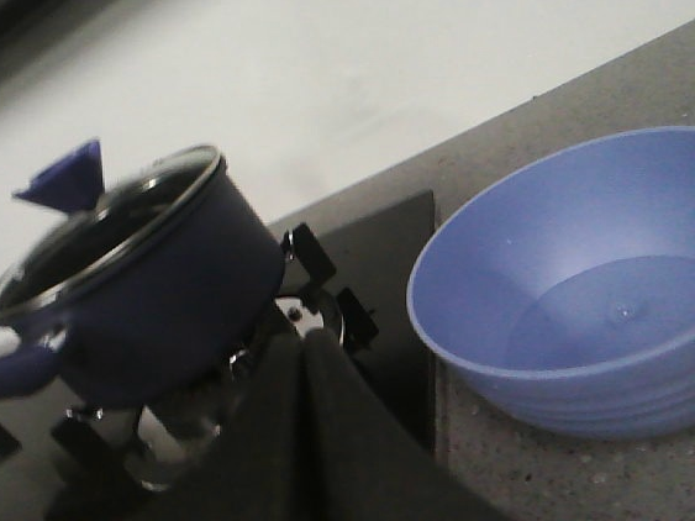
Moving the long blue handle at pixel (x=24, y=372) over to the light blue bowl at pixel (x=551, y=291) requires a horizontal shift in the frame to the right.
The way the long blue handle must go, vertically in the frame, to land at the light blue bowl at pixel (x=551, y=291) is up.
